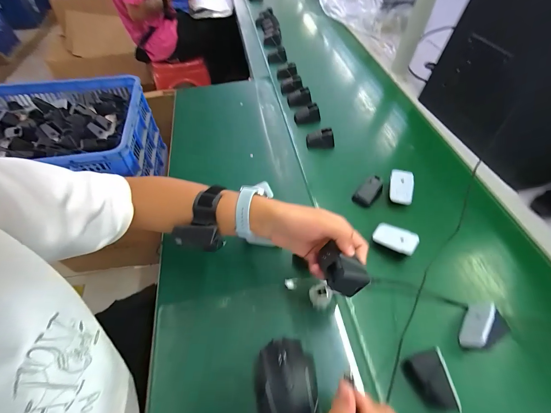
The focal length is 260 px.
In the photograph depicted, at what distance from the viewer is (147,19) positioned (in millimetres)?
1244

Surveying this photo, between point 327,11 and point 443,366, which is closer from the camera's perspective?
point 443,366

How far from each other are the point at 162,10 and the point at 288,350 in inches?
61.63

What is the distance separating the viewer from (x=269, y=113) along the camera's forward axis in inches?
28.99

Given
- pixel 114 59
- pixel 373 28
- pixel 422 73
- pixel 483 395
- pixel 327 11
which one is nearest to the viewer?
pixel 483 395

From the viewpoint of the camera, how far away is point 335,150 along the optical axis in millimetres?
1430

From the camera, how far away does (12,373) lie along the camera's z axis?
0.749ft

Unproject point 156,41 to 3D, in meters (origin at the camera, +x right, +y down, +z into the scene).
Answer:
(-0.629, -0.875, 1.354)

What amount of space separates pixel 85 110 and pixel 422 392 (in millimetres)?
1124

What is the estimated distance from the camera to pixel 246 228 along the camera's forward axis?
1.164 feet

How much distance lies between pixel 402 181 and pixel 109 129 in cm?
86.0

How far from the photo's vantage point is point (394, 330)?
0.461 meters

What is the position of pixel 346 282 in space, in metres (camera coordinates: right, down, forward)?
(0.080, 0.086, 0.288)

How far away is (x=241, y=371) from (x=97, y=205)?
497mm

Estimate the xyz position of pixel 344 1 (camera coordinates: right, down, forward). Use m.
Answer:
(0.310, -0.920, 1.145)

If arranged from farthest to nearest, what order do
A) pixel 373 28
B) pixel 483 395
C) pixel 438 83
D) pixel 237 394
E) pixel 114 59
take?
pixel 114 59, pixel 373 28, pixel 438 83, pixel 237 394, pixel 483 395

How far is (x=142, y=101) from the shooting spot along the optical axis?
909 millimetres

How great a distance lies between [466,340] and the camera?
37.0 cm

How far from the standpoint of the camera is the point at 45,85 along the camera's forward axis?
0.864 metres

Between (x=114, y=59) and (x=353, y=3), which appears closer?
(x=353, y=3)

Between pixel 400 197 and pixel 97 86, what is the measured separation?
40.37 inches

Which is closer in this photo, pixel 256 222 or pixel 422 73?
pixel 256 222

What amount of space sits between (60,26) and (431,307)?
2.910m
